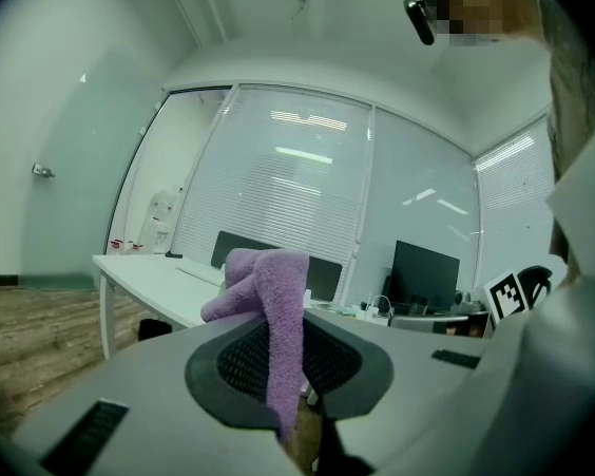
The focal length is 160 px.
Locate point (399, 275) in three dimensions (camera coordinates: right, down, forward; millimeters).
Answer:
(573, 214, 816)

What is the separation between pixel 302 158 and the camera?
1041mm

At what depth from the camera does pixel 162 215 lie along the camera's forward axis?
6.019ft

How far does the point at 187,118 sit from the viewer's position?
63.98 inches

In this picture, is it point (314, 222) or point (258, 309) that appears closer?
point (258, 309)

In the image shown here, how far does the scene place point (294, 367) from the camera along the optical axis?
3.25 inches

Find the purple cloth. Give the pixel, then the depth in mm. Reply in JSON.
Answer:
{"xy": [274, 312], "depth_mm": 85}

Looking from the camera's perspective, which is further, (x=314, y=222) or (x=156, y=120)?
(x=156, y=120)

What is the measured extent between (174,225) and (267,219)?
69.5 centimetres

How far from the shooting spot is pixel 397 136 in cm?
107.0

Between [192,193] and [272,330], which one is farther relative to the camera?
[192,193]

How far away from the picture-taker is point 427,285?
0.82 m

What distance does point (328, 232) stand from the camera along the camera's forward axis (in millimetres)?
1001

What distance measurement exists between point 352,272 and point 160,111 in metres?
2.52

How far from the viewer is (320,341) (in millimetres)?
78

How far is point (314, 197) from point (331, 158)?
1.069 feet

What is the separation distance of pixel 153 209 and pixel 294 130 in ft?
6.98

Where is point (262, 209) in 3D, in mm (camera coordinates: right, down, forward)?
(-228, -185, 1002)
